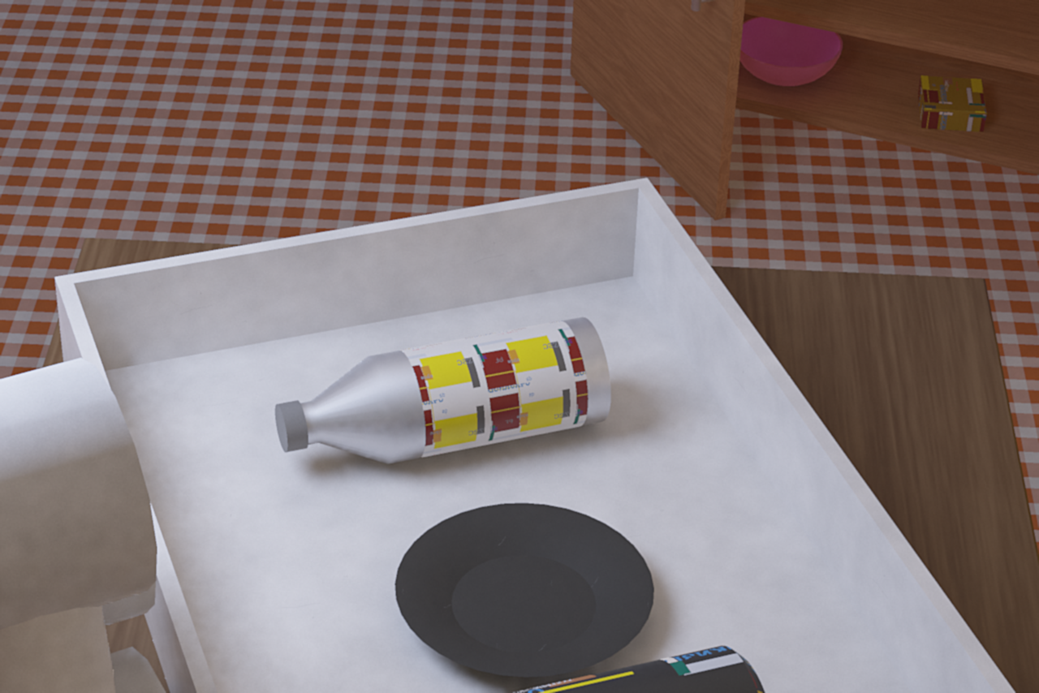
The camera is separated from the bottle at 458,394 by 1.49 m.
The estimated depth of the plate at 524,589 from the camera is 1.42 m.
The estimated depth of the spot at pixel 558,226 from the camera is 1.64 m.
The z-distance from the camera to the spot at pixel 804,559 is 1.46 m.
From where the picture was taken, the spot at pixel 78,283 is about 1.54 m away.
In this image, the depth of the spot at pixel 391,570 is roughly 1.44 m.
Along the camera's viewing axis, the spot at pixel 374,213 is 2.85 m out.
